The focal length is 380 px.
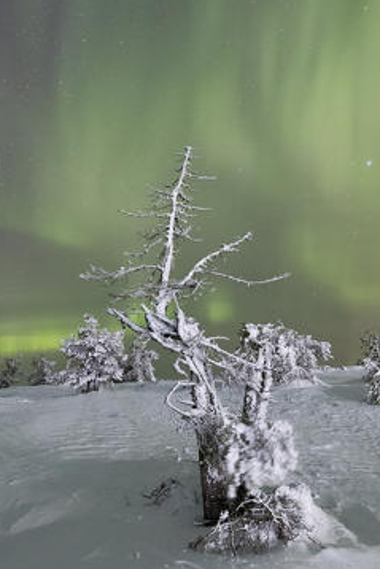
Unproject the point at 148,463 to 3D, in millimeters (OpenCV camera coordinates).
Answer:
(-1060, 4639, 9035)

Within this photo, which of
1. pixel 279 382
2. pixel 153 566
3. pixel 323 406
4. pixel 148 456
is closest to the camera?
pixel 153 566

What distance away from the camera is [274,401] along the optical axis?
18235mm

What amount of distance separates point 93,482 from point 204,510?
354 cm

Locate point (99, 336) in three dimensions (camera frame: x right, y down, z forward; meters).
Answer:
(-7.37, 4.57, 30.71)

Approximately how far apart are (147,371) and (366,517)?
115 feet

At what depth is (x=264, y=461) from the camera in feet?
16.5

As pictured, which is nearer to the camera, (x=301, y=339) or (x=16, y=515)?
(x=16, y=515)

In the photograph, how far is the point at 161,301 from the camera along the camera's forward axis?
6082 millimetres

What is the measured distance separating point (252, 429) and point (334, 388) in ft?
59.6

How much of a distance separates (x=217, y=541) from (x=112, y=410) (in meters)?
15.2

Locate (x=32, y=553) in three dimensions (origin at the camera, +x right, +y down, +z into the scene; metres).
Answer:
(-2.22, 3.81, 4.74)

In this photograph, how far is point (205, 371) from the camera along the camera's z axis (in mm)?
6026

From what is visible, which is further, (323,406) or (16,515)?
(323,406)

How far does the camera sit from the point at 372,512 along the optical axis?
5.76m

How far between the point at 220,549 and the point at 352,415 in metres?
11.9

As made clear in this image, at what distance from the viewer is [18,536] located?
547cm

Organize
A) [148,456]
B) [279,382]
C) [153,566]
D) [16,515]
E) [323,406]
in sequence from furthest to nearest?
[279,382]
[323,406]
[148,456]
[16,515]
[153,566]

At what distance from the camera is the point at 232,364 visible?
6.16 m

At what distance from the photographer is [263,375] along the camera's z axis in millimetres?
6001

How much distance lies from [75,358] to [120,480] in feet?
76.5

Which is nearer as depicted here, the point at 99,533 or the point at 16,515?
the point at 99,533

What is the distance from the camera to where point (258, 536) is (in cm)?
455
